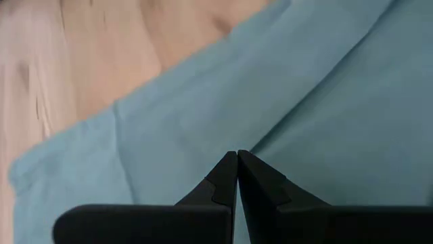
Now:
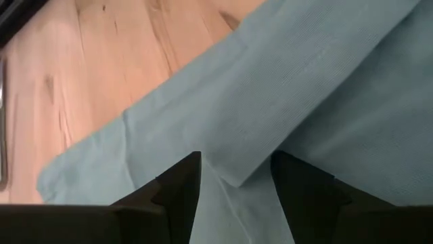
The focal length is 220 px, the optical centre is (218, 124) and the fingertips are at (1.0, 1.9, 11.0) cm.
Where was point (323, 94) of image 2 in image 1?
[304, 92]
